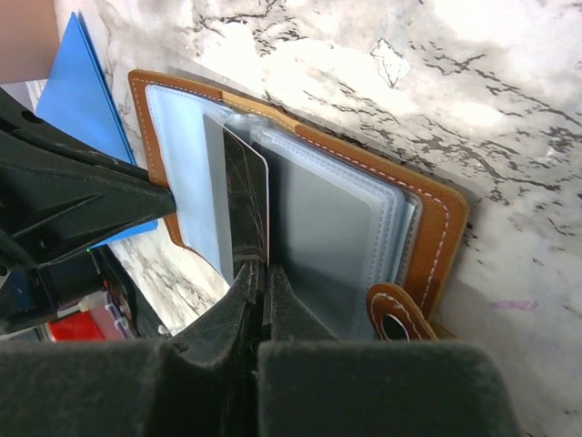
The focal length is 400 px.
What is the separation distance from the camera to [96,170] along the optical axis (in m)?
0.191

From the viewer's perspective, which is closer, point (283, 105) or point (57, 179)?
point (283, 105)

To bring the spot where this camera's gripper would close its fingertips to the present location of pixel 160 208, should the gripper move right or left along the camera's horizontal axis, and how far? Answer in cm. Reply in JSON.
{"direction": "left", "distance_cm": 6.0}

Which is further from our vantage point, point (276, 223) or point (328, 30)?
point (276, 223)

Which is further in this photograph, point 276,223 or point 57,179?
point 57,179

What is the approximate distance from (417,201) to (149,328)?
1.299 feet

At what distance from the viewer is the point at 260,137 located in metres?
0.134

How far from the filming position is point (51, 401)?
0.030m

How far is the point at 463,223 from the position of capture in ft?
0.296

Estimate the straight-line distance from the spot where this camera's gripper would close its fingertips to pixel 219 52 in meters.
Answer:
0.087

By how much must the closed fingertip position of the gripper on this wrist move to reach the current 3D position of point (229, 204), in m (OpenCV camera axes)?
(-0.016, -0.025, 0.011)

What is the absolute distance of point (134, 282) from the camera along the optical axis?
421mm

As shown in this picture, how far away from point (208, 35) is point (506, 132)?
0.121m

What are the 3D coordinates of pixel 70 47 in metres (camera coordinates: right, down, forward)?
(-0.167, -0.129, 0.292)

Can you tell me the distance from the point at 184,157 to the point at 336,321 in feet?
0.333

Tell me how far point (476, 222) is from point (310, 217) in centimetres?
4.9

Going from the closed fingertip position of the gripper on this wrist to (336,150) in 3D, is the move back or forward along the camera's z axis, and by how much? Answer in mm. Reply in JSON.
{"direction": "back", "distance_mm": 34}

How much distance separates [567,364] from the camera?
3.49 inches

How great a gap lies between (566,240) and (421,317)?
3.5 cm

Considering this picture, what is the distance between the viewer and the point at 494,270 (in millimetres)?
95

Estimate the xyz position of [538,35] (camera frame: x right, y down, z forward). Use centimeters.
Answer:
(4.6, -3.4, 7.4)

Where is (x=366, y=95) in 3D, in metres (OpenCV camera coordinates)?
(0.020, -0.033, 0.107)

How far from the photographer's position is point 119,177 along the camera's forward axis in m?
0.195

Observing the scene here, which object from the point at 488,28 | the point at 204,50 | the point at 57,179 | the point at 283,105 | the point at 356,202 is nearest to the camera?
the point at 488,28

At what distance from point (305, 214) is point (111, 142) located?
22.4 centimetres

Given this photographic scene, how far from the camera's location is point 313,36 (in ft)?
0.378

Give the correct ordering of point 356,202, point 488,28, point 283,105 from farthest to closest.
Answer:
point 283,105 → point 356,202 → point 488,28
